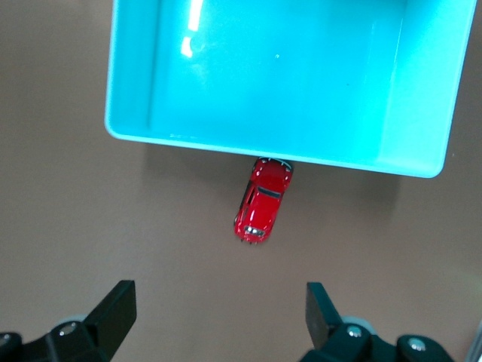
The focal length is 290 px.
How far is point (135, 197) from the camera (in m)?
0.360
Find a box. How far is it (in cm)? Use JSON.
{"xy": [287, 75], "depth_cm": 34.5}
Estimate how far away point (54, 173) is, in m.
0.350
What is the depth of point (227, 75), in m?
0.343
